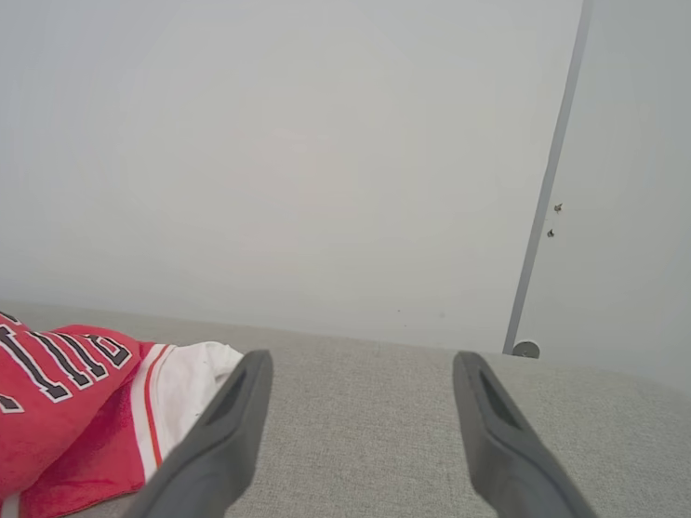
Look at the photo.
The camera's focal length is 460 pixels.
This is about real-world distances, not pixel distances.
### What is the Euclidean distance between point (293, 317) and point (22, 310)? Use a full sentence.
The direct distance between point (293, 317) and point (22, 310) works out to 33 cm.

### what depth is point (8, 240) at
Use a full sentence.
Along the camera's viewing axis, point (8, 240) is 68 cm out.

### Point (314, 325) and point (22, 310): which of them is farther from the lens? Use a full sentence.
As for point (314, 325) and point (22, 310), the farther away is point (314, 325).

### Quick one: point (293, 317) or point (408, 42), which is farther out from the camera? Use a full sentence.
Comparing how far point (408, 42) and point (293, 317) are from the camera, the farther is point (293, 317).

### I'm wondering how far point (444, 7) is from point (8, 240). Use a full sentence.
In the real scene, point (8, 240) and point (444, 7) are separated by 68 cm, point to point.

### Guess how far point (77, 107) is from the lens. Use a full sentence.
Point (77, 107) has a depth from the camera of 62 cm.

